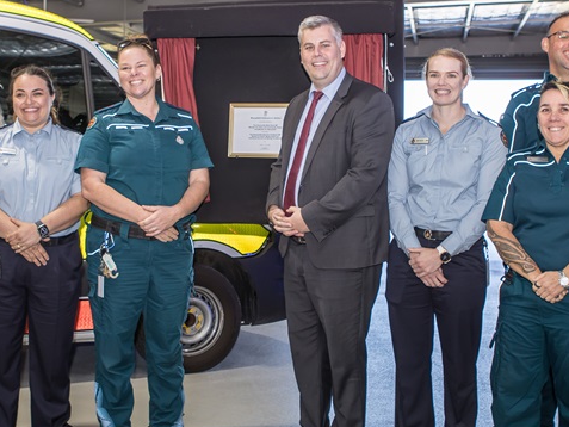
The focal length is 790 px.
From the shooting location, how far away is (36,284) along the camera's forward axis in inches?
131

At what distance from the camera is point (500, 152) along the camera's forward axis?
10.3 ft

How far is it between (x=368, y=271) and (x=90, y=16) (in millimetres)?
12313

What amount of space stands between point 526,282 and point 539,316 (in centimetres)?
13

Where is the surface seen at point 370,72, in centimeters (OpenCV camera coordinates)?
(42, -69, 380)

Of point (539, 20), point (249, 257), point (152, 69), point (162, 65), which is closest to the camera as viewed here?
point (152, 69)

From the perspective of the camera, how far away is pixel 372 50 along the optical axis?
12.5ft

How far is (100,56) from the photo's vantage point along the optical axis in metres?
4.64

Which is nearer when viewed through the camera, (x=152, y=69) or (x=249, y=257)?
(x=152, y=69)

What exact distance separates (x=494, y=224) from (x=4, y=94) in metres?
2.77

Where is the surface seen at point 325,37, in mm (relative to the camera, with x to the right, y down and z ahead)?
(165, -718, 3172)

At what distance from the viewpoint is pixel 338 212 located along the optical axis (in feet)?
10.1

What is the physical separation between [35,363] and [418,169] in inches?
71.3

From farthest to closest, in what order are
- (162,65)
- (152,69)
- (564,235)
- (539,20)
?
(539,20) → (162,65) → (152,69) → (564,235)

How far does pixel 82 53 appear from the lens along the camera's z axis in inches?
179

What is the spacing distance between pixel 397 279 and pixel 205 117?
1442 mm

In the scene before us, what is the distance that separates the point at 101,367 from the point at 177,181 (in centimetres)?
85

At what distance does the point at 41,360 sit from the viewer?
3395 mm

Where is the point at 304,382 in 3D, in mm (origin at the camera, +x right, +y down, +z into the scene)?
(83, 702, 3377)

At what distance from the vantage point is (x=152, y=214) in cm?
327

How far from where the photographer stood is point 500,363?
3022 millimetres

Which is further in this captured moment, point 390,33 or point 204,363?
point 204,363

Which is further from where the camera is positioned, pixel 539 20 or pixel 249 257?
pixel 539 20
